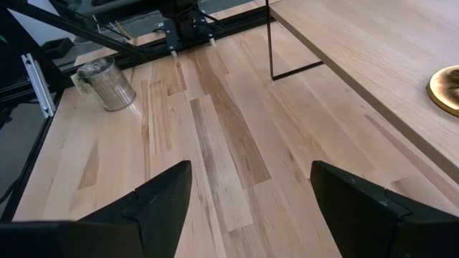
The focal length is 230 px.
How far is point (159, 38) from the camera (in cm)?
71.9
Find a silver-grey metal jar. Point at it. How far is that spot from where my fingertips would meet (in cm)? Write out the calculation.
Where the fingertips would meet: at (257, 169), depth ≈ 10.9 cm
Silver-grey metal jar: at (99, 72), depth ≈ 46.6 cm
Forward = object depth - fingertip depth = 46.6 - 10.9 = 35.7 cm
Right of the fingertips ≈ -28.3 cm
Down from the fingertips ≈ -13.4 cm
Total distance = sqrt(forward^2 + right^2 + down^2) = sqrt(35.7^2 + (-28.3)^2 + (-13.4)^2) = 47.5 cm
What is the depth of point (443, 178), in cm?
29.0
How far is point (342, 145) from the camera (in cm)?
34.9
